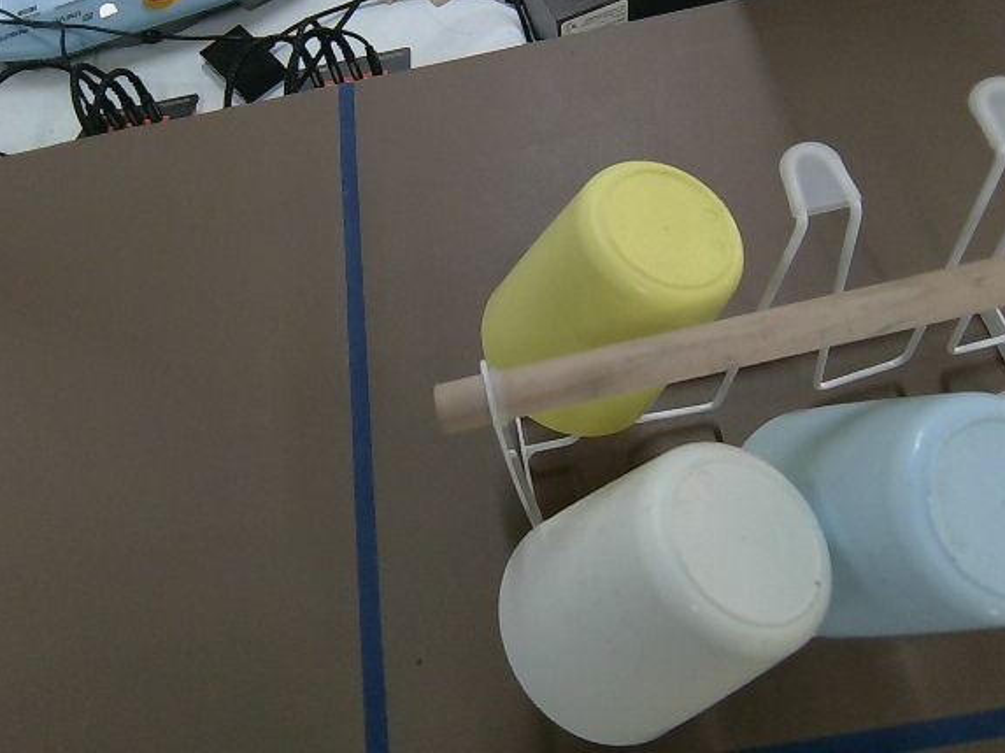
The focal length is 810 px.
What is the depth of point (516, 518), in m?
0.375
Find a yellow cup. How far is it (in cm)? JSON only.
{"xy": [641, 260], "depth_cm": 24.4}
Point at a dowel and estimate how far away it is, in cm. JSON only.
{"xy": [930, 297], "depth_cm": 20.8}
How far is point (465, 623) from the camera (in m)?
0.358
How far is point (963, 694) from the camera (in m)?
0.319
